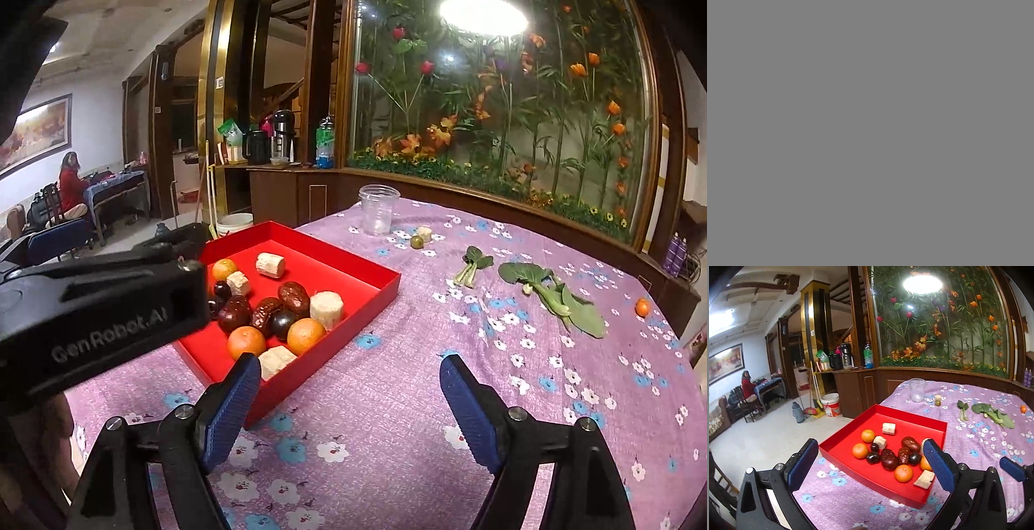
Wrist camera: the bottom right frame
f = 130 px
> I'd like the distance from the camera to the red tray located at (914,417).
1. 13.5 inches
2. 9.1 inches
1. 13.5 inches
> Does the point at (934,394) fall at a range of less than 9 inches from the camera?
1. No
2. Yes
1. No
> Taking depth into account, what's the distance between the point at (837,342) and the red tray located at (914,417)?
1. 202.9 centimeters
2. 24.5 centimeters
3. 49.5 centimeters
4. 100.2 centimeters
1. 202.9 centimeters
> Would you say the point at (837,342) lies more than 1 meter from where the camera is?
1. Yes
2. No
1. Yes
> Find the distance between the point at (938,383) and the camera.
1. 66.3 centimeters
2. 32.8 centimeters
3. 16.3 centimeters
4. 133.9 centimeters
1. 66.3 centimeters
